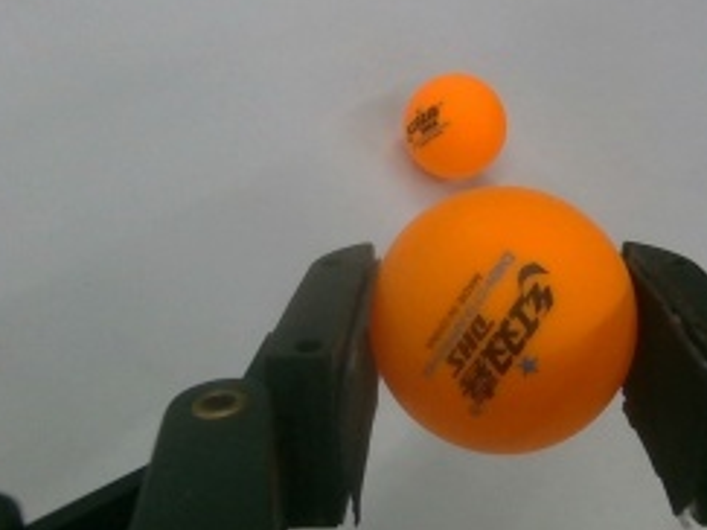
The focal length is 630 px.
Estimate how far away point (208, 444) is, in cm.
6.3
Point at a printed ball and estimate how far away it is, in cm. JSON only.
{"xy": [504, 315], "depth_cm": 6.9}
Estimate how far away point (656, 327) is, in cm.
7.4
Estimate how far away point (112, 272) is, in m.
0.188
